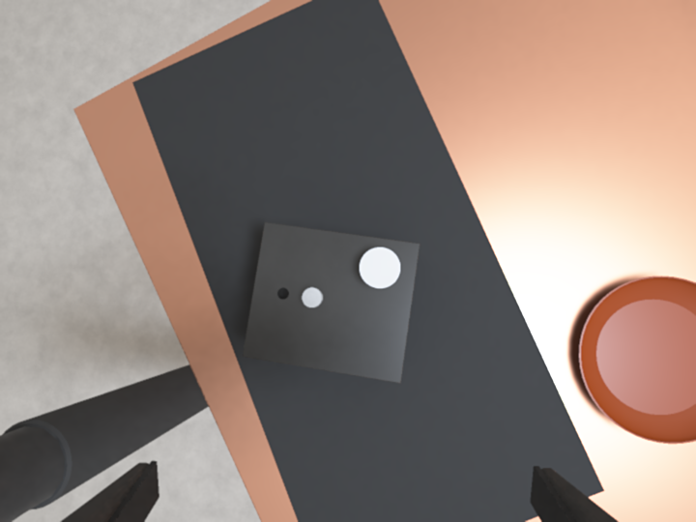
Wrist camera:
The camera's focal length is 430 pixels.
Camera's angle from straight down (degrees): 7
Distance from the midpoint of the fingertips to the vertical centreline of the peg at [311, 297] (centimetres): 7.3
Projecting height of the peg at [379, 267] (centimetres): 1.5
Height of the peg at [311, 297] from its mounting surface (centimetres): 0.7
